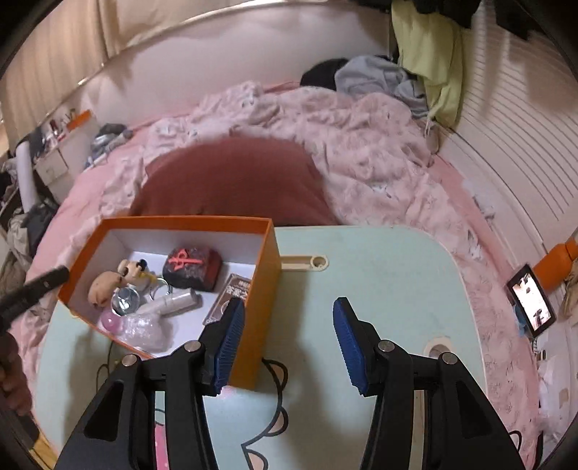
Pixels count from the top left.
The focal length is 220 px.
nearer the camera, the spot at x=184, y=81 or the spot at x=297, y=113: the spot at x=297, y=113
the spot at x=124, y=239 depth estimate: 24 centimetres
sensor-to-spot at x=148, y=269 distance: 23 centimetres
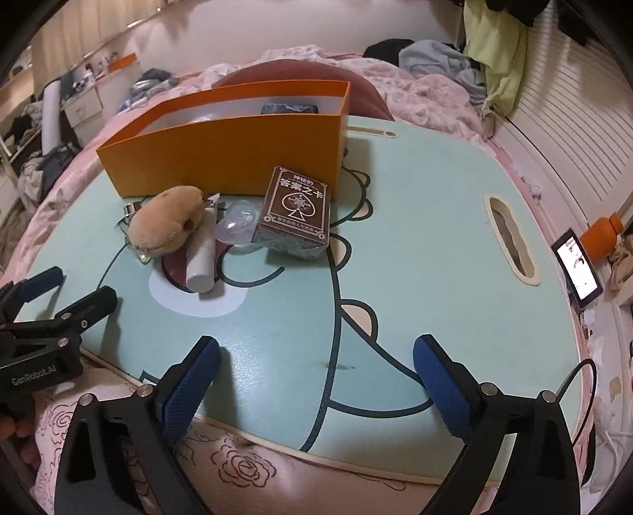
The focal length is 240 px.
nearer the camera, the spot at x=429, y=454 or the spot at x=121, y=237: the spot at x=429, y=454
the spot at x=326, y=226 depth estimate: 14 centimetres
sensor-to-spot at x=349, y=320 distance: 12 centimetres
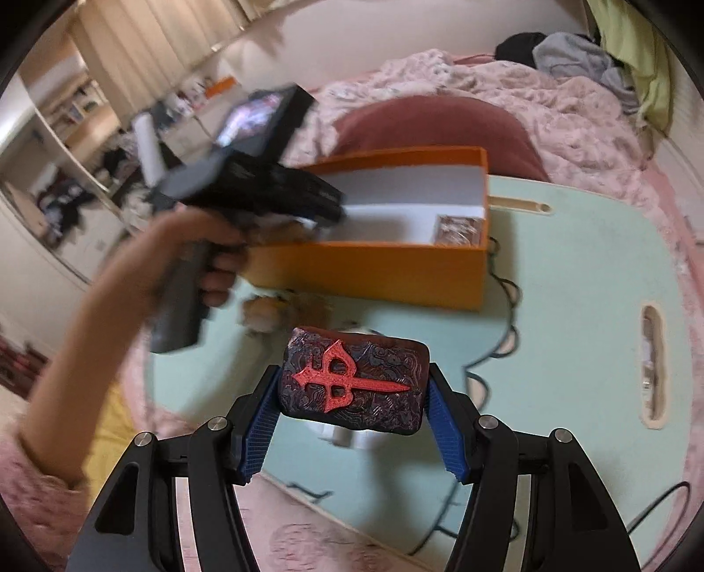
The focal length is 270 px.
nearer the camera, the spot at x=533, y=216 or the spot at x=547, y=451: the spot at x=547, y=451
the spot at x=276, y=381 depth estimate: 10 centimetres
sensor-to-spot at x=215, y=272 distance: 17 centimetres
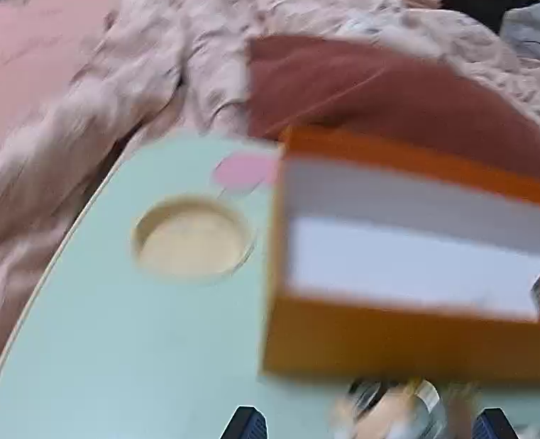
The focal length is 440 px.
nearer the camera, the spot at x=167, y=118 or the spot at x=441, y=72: the spot at x=441, y=72
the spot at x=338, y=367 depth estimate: 20 centimetres
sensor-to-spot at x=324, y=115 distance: 36 centimetres
